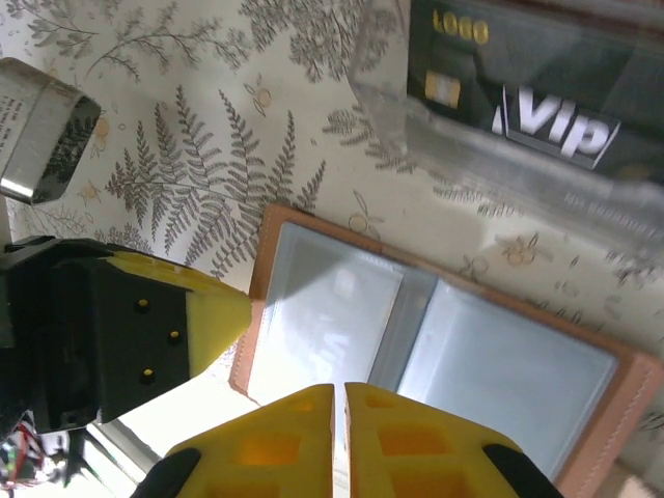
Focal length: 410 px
When the spot at column 28, row 59 and the spot at column 514, row 452 are compared by distance to the camera, the closer is the spot at column 514, row 452.
The spot at column 421, row 342 has a depth from the camera of 157 mm.
When the spot at column 53, row 155 and the spot at column 292, row 187 are compared by camera distance, the farther is the spot at column 292, row 187.
The spot at column 423, row 158 lies at roughly 155 mm from the camera.
The spot at column 512, row 227 appears at a camera distance of 144 mm.
The direct distance between the spot at column 421, row 342 and the spot at column 292, row 187 works out to 89 mm.
The spot at column 28, row 59 and the spot at column 423, row 158 are 288 mm apart.
